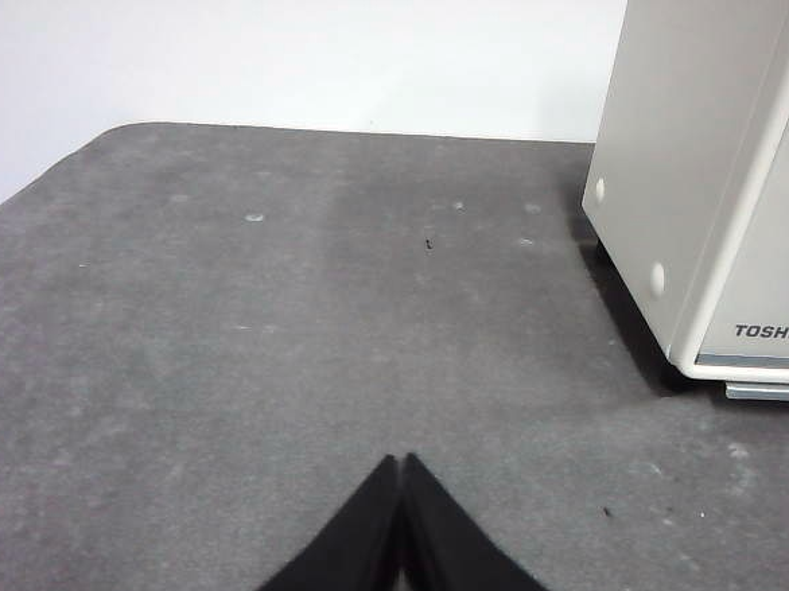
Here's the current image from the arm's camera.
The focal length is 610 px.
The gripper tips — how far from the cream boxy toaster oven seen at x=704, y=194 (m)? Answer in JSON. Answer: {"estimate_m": 0.223}
